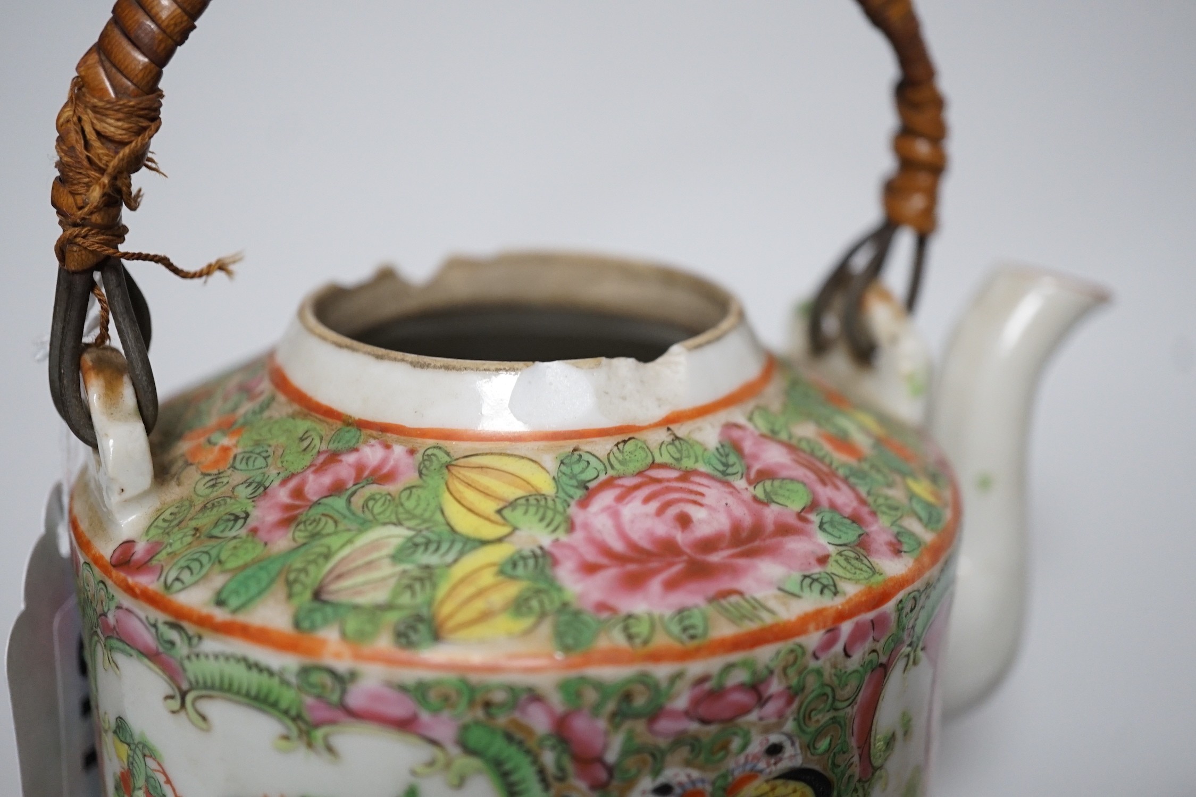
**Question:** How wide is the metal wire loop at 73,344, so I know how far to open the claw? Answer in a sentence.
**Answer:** The real-world width of the metal wire loop at 73,344 is close to 1.1 cm.

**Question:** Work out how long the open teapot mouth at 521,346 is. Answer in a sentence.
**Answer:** A ruler laid along the open teapot mouth at 521,346 would read about 6.2 cm.

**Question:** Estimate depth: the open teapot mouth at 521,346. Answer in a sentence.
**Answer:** The range from the camera to the open teapot mouth at 521,346 is 26.1 cm.

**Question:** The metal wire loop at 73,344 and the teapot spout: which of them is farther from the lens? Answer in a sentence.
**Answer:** Of the pair the metal wire loop at 73,344 and the teapot spout, the one farther out is the teapot spout.

